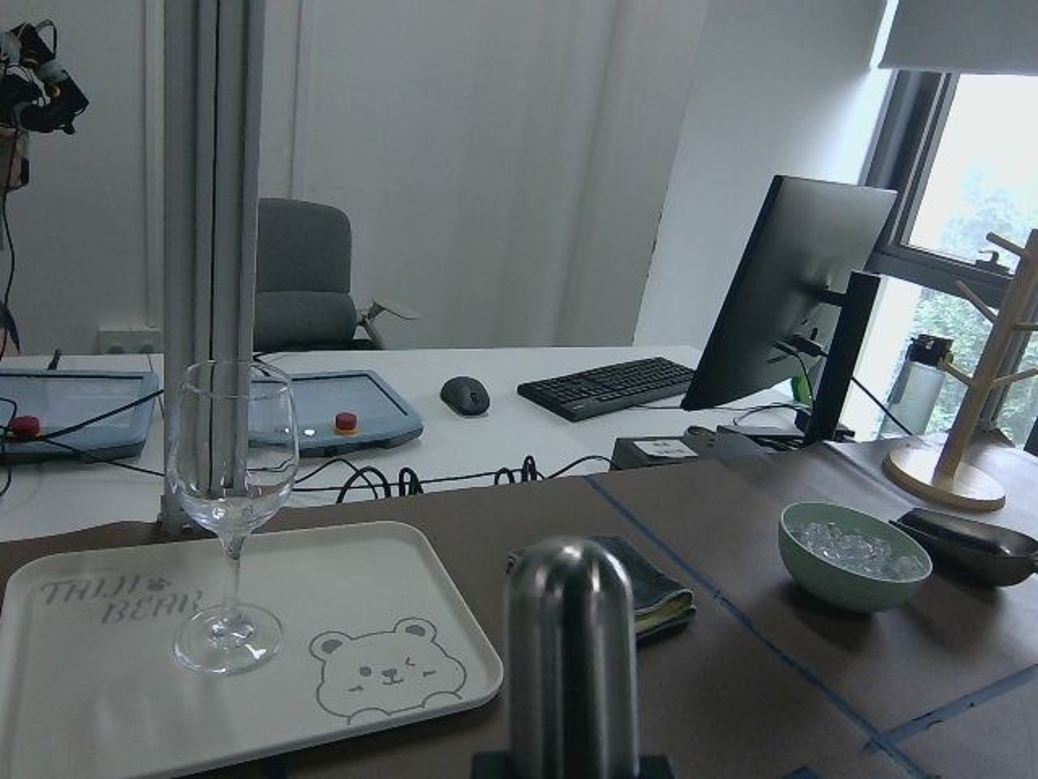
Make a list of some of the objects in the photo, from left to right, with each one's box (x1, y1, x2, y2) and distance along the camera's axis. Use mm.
1. white tray: [0, 523, 503, 779], 556 mm
2. clear wine glass: [167, 360, 298, 675], 452 mm
3. black computer mouse: [440, 377, 490, 417], 1250 mm
4. dark folded cloth: [508, 536, 696, 641], 617 mm
5. black keyboard: [517, 357, 693, 422], 1411 mm
6. black computer monitor: [681, 175, 895, 443], 1082 mm
7. green bowl: [778, 503, 933, 612], 666 mm
8. metal scoop: [892, 508, 1038, 586], 762 mm

